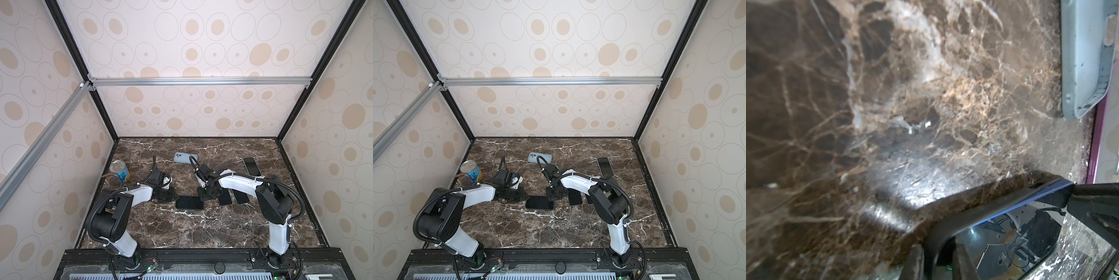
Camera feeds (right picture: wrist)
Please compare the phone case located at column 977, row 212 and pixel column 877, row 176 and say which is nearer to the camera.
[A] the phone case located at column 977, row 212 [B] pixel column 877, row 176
[B]

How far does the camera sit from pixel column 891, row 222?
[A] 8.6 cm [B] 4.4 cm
[A]

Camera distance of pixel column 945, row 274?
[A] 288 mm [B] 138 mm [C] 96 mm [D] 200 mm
[C]

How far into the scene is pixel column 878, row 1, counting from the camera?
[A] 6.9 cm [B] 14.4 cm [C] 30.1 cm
[A]

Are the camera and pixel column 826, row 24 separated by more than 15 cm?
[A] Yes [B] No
[B]

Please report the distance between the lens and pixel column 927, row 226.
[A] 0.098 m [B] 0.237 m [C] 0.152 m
[A]

